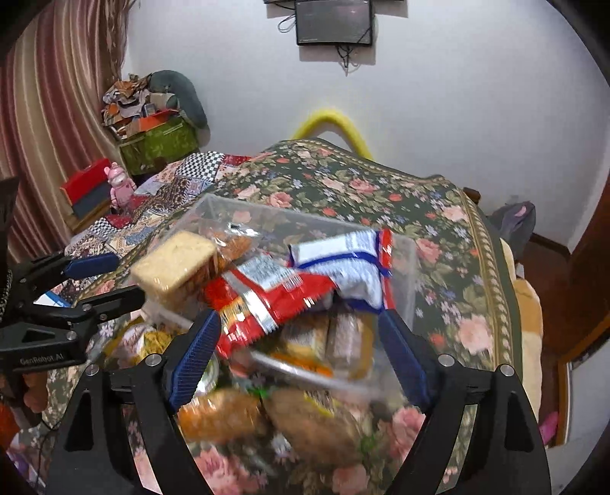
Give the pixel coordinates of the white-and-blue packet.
(343,267)

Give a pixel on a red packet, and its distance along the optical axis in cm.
(267,301), 15.9 centimetres

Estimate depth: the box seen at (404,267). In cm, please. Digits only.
20.8

